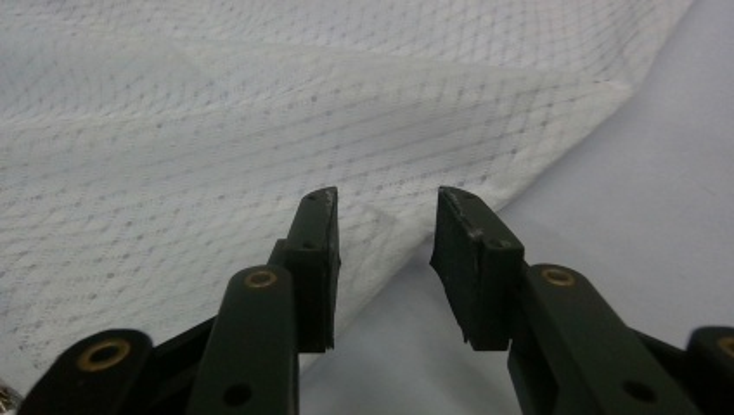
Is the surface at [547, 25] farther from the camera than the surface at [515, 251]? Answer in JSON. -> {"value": true}
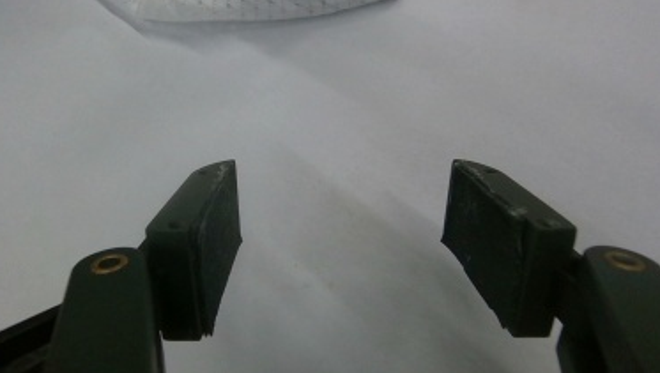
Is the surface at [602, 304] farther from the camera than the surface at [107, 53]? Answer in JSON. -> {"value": false}
